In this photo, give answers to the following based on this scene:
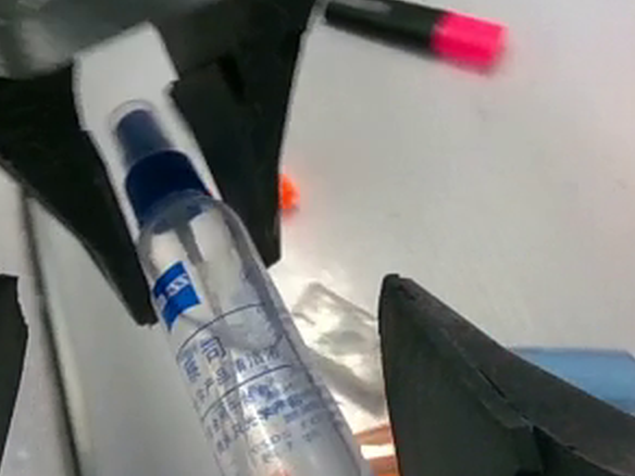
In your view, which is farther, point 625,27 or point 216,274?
point 625,27

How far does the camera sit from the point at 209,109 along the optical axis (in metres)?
0.214

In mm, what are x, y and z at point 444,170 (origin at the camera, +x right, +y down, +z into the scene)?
(64, -35, 443)

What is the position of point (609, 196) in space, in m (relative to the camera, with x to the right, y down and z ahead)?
(0.141, -0.021, 0.428)

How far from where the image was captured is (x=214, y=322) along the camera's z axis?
20.5 centimetres

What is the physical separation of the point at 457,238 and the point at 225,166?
0.222m

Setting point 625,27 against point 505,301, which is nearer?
point 505,301

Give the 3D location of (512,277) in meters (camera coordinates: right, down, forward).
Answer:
(0.090, 0.018, 0.410)

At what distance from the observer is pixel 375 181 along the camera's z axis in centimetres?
44.3

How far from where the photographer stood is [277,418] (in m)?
0.193

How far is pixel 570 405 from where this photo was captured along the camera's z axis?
93mm

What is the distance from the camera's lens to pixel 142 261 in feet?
0.713

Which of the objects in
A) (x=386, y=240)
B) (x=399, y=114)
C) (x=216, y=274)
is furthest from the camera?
(x=399, y=114)

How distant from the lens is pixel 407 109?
46.6cm

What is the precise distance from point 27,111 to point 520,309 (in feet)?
0.966

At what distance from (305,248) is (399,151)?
7.5cm

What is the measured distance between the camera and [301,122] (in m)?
0.468

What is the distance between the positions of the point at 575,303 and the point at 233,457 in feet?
0.810

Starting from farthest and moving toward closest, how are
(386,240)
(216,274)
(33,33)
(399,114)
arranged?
1. (399,114)
2. (386,240)
3. (216,274)
4. (33,33)

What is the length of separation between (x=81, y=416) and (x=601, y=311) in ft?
0.789

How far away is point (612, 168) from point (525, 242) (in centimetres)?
6.2

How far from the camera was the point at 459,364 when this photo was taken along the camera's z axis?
103 millimetres
